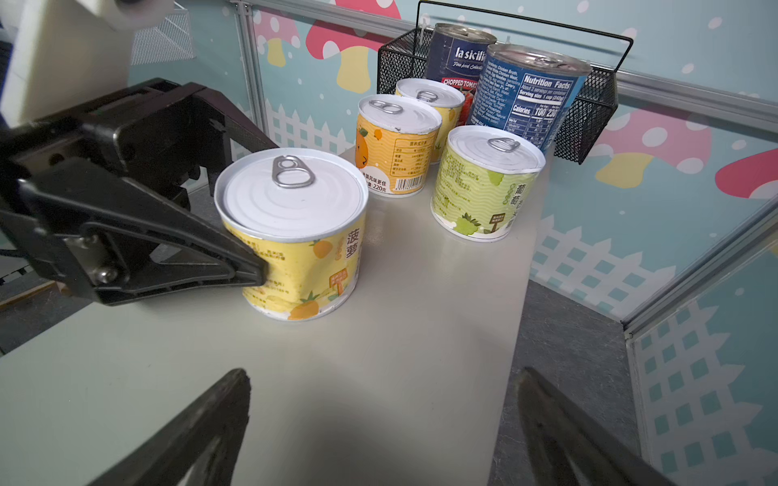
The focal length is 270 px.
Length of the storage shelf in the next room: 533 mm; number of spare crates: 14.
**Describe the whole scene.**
A black robotic gripper reaches in from the left and holds a yellow can with a pull tab on a pale table. More cans, in yellow, orange, green and blue, stand towards the back near a black wire basket. Behind them are light blue panels decorated with mushrooms and a white picket fence.

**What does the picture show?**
A black robotic gripper is at a yellow can on a pale table, with several other cans behind it.

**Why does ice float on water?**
Ice floats because it is less dense than liquid water.

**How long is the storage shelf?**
533 mm

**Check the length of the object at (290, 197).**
It's about 9.5 centimeters long.

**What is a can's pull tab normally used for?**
Opening the can

